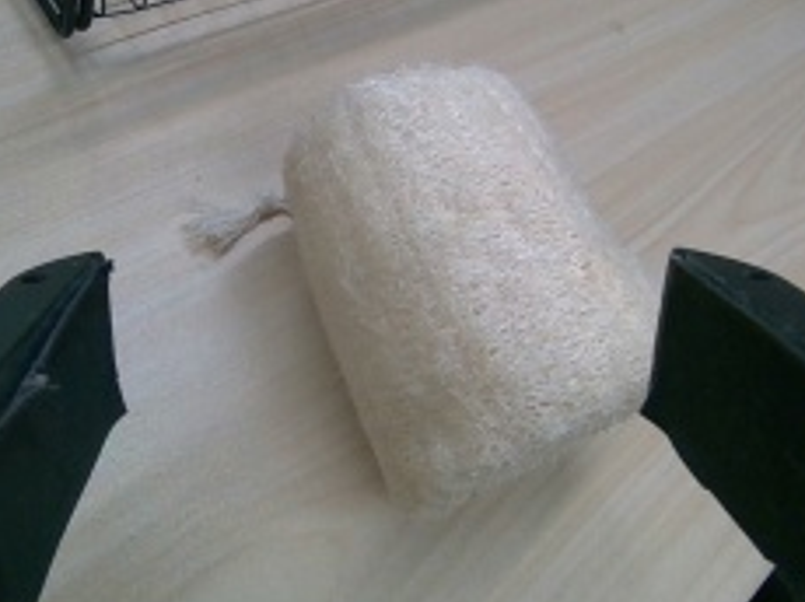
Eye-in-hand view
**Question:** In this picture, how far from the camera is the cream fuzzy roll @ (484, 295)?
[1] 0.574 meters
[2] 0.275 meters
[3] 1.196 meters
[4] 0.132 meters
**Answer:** 4

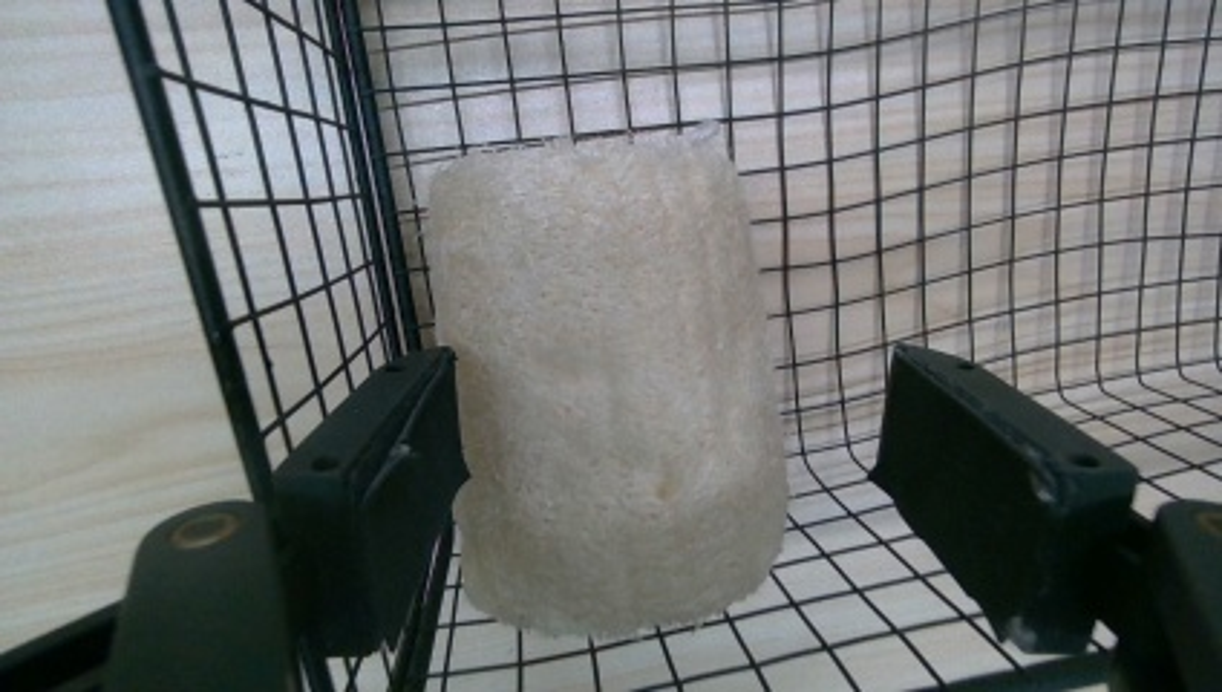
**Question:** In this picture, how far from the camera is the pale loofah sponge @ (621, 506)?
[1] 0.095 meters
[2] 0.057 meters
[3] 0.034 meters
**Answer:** 1

